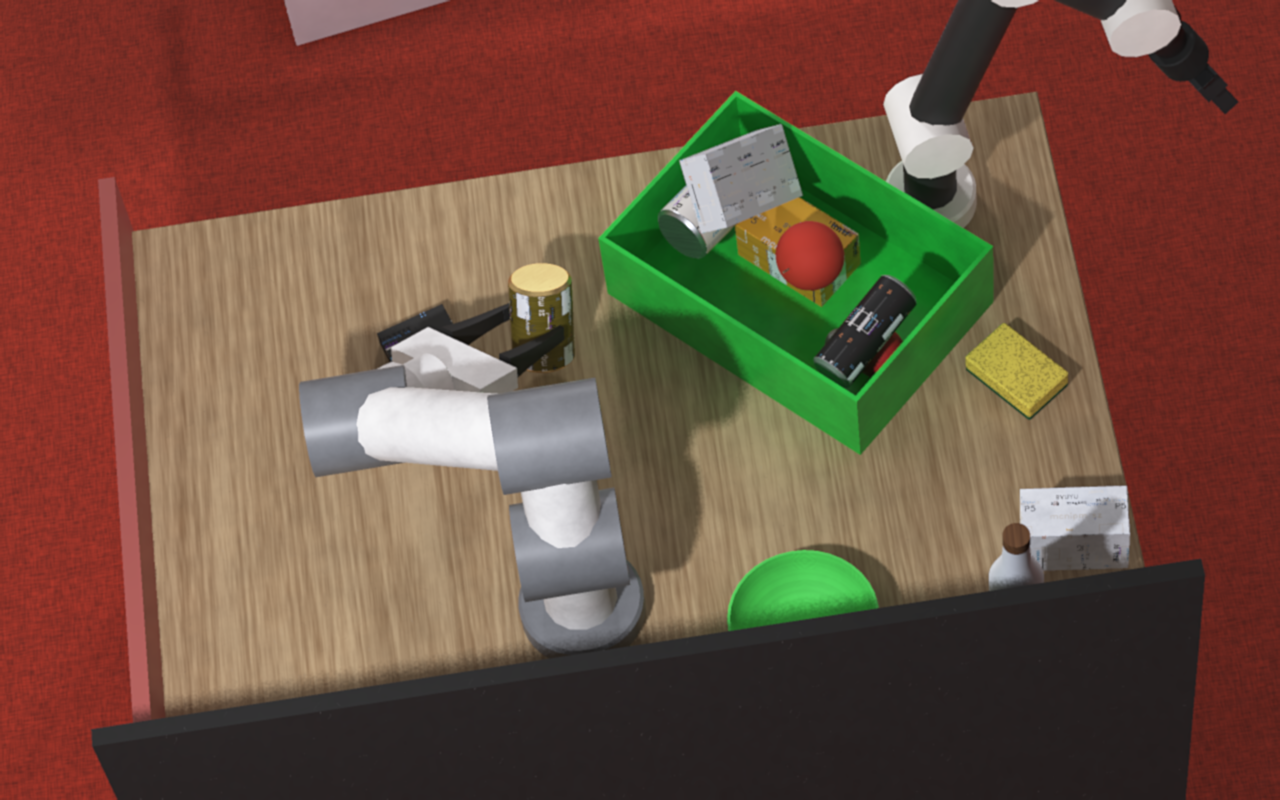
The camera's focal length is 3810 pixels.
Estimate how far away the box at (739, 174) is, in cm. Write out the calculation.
Actual size ≈ 9.1 cm
Edge pixels: (727, 142), (755, 215)
Apparent size = √((755 - 727)² + (215 - 142)²) = 78 px
Depth = focal length × actual size / apparent size = 3810 × 9.1 / 78 = 444.5 cm
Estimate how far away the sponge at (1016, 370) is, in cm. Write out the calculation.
Actual size ≈ 10.9 cm
Edge pixels: (981, 342), (1052, 399)
Apparent size = √((1052 - 981)² + (399 - 342)²) = 91 px
Depth = focal length × actual size / apparent size = 3810 × 10.9 / 91 = 456.4 cm
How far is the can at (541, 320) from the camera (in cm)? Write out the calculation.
Actual size ≈ 12.6 cm
Edge pixels: (538, 264), (544, 372)
Apparent size = √((544 - 538)² + (372 - 264)²) = 108 px
Depth = focal length × actual size / apparent size = 3810 × 12.6 / 108 = 444.5 cm
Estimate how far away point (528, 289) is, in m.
4.40
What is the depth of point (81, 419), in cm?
529.1
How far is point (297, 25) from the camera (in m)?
5.55
